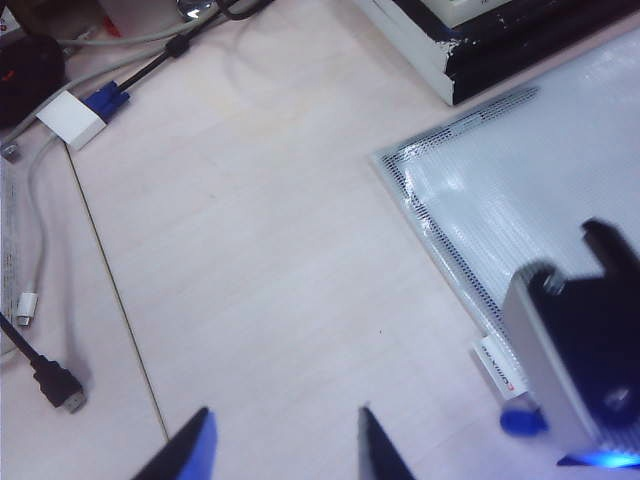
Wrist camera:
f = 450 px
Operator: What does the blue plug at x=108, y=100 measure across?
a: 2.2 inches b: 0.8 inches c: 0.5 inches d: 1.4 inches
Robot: d
